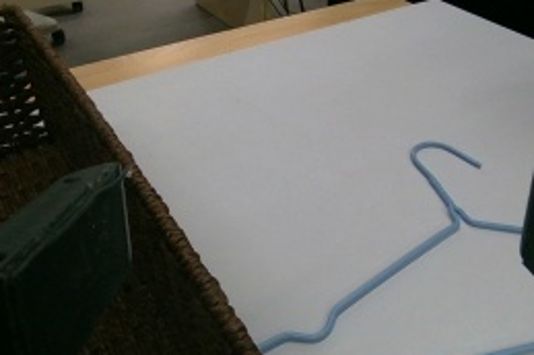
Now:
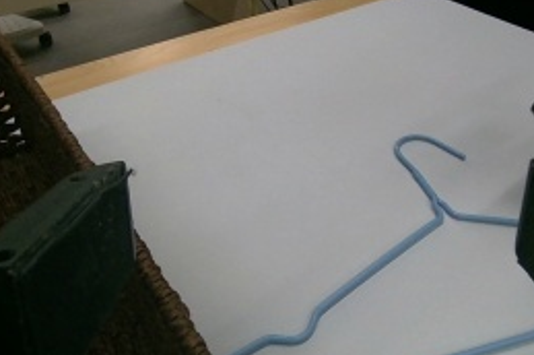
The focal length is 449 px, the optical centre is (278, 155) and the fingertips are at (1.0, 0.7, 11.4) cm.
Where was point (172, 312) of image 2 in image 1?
[213, 298]
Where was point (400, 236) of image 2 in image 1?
[416, 240]
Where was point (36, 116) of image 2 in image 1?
[68, 107]
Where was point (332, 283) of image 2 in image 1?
[350, 284]
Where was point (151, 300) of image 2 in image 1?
[189, 287]
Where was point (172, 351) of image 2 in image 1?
[207, 338]
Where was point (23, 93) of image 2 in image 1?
[56, 85]
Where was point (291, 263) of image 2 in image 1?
[309, 262]
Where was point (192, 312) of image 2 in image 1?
[230, 299]
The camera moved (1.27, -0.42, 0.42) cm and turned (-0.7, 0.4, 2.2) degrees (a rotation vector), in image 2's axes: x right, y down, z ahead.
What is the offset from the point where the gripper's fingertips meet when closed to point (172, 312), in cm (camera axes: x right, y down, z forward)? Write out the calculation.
In image 1: (213, 298)
Lens distortion: small
With the camera's turn undone = (213, 298) rotated by (0.7, -0.4, -2.2) degrees = (215, 295)
Shift in x = 215 - 172 = 43 px
Pixels from centre = 215 - 278 = -63 px
Depth = (focal length * move right - pixels from centre * move ahead) / shift = (449 * 1.27 - (-63) * 0.42) / 43 = (570.23 - (-26.46)) / 43 = 596.69 / 43 = 13.9 cm
Right of the camera = (x - centre x) * depth / focal length = (172 - 278) * 13.9 / 449 = -3.3 cm
Down from the camera = (y - centre y) * depth / focal length = (312 - 155) * 13.9 / 449 = 4.9 cm
Offset = (right, down, depth) - fingertips = (-3.3, 4.9, 13.9) - (1.0, 0.7, 11.4) = (-4.3, 4.2, 2.5) cm
Between the fingers? no
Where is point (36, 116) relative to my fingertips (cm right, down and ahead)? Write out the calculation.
In image 1: (68, 107)
Lens distortion: small
With the camera's turn undone = (68, 107) rotated by (0.7, -0.4, -2.2) degrees = (62, 109)
Shift in x = 62 - 36 = 26 px
Pixels from centre = 62 - 278 = -216 px
Depth = (focal length * move right - pixels from centre * move ahead) / shift = (449 * 1.27 - (-216) * 0.42) / 26 = (570.23 - (-90.72)) / 26 = 660.95 / 26 = 25.4 cm
Right of the camera = (x - centre x) * depth / focal length = (36 - 278) * 25.4 / 449 = -13.7 cm
Down from the camera = (y - centre y) * depth / focal length = (116 - 155) * 25.4 / 449 = -2.2 cm
Offset = (right, down, depth) - fingertips = (-13.7, -2.2, 25.4) - (1.0, 0.7, 11.4) = (-14.7, -2.9, 14.0) cm
Between the fingers? no
